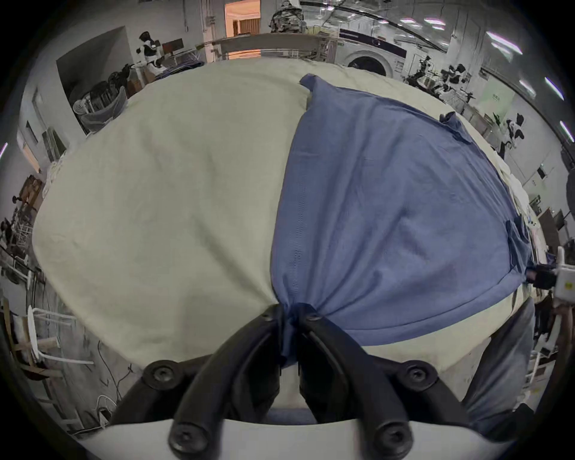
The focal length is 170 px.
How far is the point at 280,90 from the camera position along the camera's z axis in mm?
261

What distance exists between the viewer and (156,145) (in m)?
0.176

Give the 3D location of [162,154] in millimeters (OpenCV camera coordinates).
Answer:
(-164, -100, 170)

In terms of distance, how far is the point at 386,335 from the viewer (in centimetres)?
13.4

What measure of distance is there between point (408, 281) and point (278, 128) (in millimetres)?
239

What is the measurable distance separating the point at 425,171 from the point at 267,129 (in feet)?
0.740

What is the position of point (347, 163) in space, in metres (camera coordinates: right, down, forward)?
(0.064, -0.072, 0.167)

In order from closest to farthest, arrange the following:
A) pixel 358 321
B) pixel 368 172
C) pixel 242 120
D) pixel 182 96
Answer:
pixel 358 321, pixel 368 172, pixel 242 120, pixel 182 96

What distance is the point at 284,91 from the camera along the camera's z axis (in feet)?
0.853

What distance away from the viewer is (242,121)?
0.200 meters

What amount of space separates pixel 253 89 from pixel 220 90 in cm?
7.4

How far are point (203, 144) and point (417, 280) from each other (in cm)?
29.4

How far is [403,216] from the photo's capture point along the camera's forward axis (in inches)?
6.38

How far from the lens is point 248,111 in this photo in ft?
0.704

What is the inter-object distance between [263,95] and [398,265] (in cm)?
33.6

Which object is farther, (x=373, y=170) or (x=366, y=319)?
(x=373, y=170)

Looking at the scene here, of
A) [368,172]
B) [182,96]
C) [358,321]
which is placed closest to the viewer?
[358,321]

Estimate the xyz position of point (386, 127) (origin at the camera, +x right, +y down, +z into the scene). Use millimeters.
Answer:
(170, -178, 227)

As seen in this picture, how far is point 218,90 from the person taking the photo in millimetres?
263

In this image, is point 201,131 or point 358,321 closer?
point 358,321

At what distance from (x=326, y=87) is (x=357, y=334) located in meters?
0.408

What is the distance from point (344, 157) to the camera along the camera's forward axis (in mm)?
172
